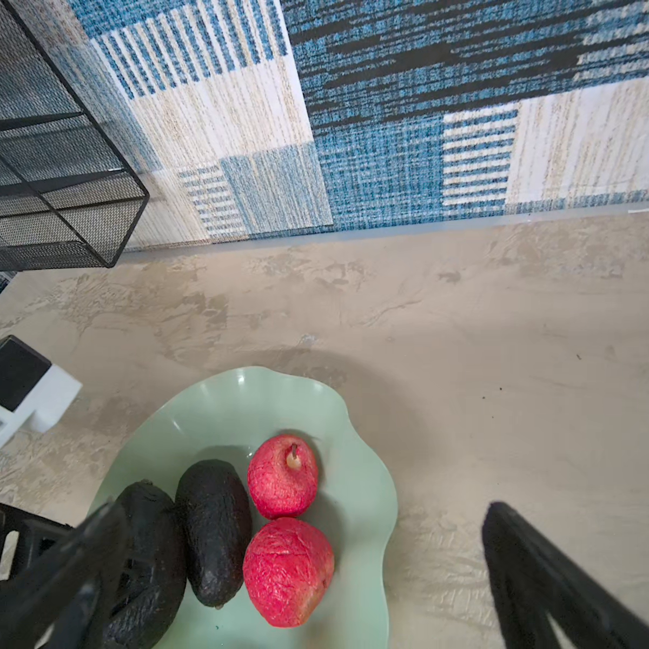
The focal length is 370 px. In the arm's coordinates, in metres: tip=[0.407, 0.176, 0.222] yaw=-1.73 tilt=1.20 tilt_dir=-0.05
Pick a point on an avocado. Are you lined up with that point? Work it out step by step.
Avocado: pixel (211, 492)
Where the gripper would land if it went straight down: (375, 596)
Offset right in the picture ≈ -0.114 m
Offset up in the picture ≈ 0.065 m
Picture right, in the arm's axes = (cos(yaw), sin(yaw)) = (cos(-1.73), sin(-1.73)) = (-0.159, -0.987)
Picture up, in the arm's axes = (-sin(yaw), cos(yaw)) = (0.987, -0.159)
Move = offset right × picture right + offset up × picture up = -0.114 × (-0.159, -0.987) + 0.065 × (0.987, -0.159) = (0.082, 0.102) m
New position = tip + move = (0.407, 0.176) + (0.082, 0.102) = (0.489, 0.278) m
Distance to move = √(0.082² + 0.102²) = 0.131 m
Lined up (within 0.02 m)? 0.131 ≥ 0.02, so no
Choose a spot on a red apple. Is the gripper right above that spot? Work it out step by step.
Red apple: pixel (290, 562)
Where the gripper would land if it went straight down: (375, 596)
Offset right in the picture ≈ -0.052 m
Offset up in the picture ≈ 0.019 m
Picture right, in the arm's axes = (cos(yaw), sin(yaw)) = (cos(-1.73), sin(-1.73)) = (-0.159, -0.987)
Picture up, in the arm's axes = (-sin(yaw), cos(yaw)) = (0.987, -0.159)
Move = offset right × picture right + offset up × picture up = -0.052 × (-0.159, -0.987) + 0.019 × (0.987, -0.159) = (0.027, 0.048) m
New position = tip + move = (0.407, 0.176) + (0.027, 0.048) = (0.434, 0.224) m
Distance to move = √(0.027² + 0.048²) = 0.055 m
Lined up (within 0.02 m)? 0.055 ≥ 0.02, so no
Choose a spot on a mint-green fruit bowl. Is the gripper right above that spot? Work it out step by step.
Mint-green fruit bowl: pixel (232, 411)
Where the gripper would land if it went straight down: (375, 596)
Offset right in the picture ≈ -0.105 m
Offset up in the picture ≈ 0.127 m
Picture right, in the arm's axes = (cos(yaw), sin(yaw)) = (cos(-1.73), sin(-1.73)) = (-0.159, -0.987)
Picture up, in the arm's axes = (-sin(yaw), cos(yaw)) = (0.987, -0.159)
Move = offset right × picture right + offset up × picture up = -0.105 × (-0.159, -0.987) + 0.127 × (0.987, -0.159) = (0.142, 0.083) m
New position = tip + move = (0.407, 0.176) + (0.142, 0.083) = (0.549, 0.259) m
Distance to move = √(0.142² + 0.083²) = 0.164 m
Lined up (within 0.02 m)? 0.164 ≥ 0.02, so no
